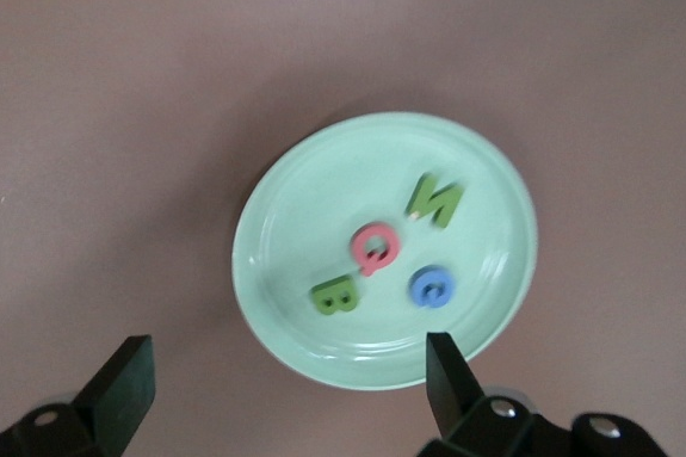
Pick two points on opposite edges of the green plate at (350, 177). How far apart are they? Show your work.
Physical size ≈ 19.8 cm
Opposite edges: (245, 319), (522, 180)
Apparent size = sqrt((522 - 245)^2 + (319 - 180)^2) = 310 px
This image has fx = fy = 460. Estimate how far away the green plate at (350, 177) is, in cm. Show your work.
Distance = focal length * physical size / apparent size = 460 * 19.8 / 310 = 29.4 cm
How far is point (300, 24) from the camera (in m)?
0.278
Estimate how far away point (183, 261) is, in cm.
31.9
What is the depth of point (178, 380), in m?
0.347
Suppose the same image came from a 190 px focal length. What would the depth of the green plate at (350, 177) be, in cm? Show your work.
Distance = focal length * physical size / apparent size = 190 * 19.8 / 310 = 12.1 cm
